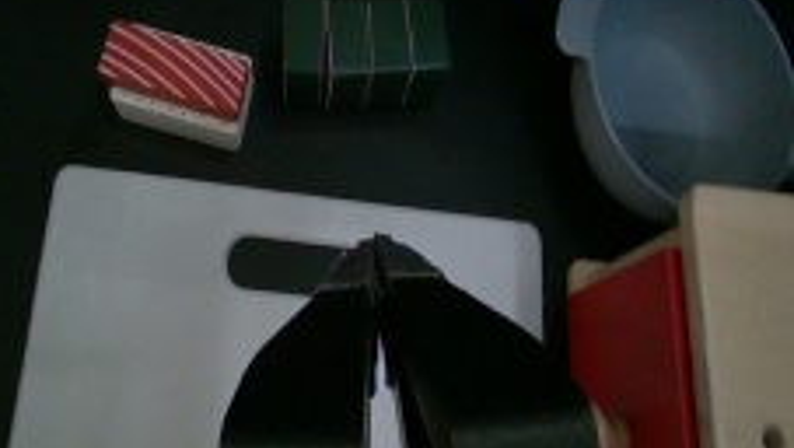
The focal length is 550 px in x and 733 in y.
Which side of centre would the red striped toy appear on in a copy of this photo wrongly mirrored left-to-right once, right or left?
right
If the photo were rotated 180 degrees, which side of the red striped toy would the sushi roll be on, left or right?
left
